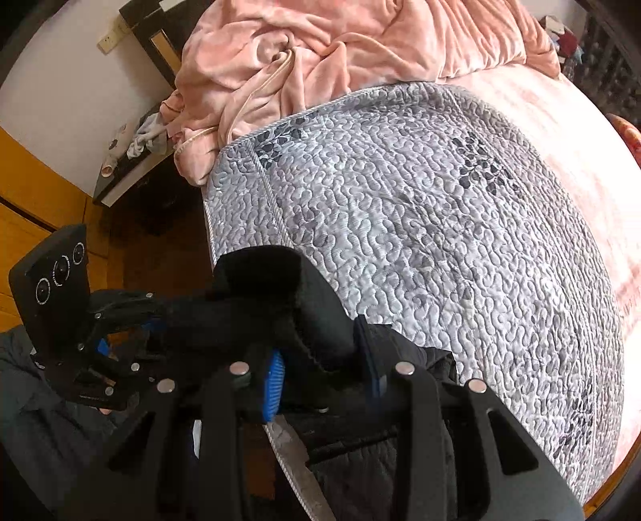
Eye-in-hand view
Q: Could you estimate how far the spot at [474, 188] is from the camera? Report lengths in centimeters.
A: 37.9 centimeters
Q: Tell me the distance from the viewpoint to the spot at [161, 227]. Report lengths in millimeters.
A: 1056 millimeters
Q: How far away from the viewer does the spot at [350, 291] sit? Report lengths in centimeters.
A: 38.4 centimeters
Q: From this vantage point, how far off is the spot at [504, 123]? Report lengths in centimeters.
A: 38.9 centimeters
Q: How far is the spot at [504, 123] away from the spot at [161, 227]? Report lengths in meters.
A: 1.418 meters
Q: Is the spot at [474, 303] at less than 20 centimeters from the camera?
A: nope
